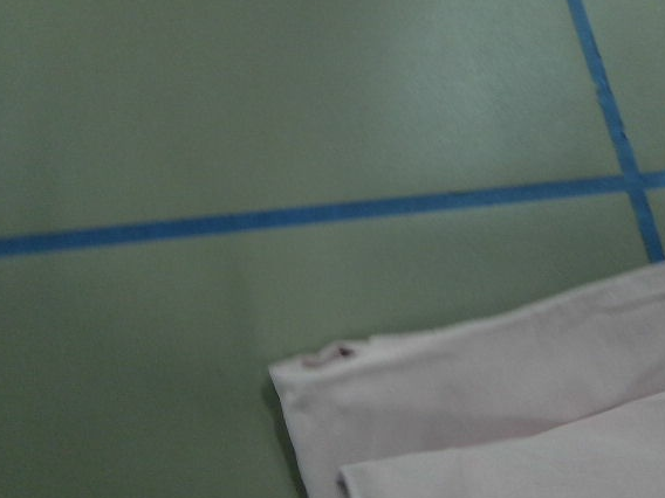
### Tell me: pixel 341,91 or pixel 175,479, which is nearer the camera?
Pixel 175,479.

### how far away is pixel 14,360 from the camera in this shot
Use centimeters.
25.6 cm.

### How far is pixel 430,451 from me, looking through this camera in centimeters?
25.2 cm.

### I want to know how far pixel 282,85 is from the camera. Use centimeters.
30.7 cm.

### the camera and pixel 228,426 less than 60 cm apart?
Yes.

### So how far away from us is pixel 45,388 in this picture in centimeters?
25.3 cm.

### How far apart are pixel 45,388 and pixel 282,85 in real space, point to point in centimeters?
19.5 cm.

